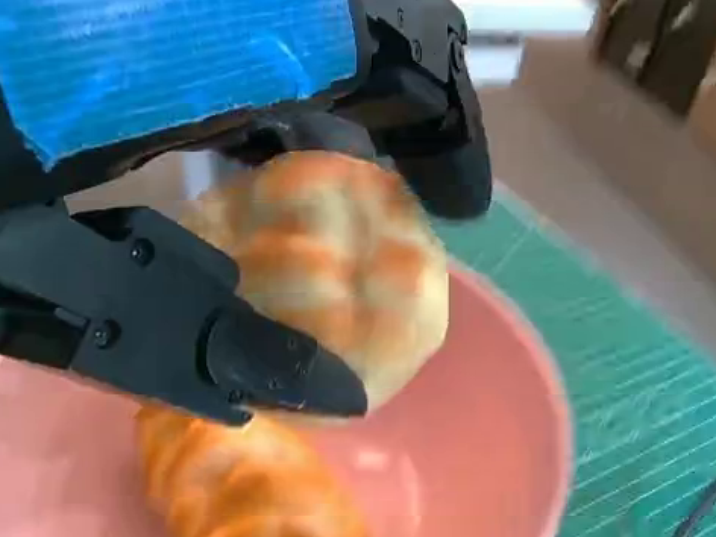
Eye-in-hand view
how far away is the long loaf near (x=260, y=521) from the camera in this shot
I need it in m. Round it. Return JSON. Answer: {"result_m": 0.19}
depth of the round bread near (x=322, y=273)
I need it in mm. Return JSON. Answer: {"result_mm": 136}
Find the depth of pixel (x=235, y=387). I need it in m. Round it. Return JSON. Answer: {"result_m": 0.11}
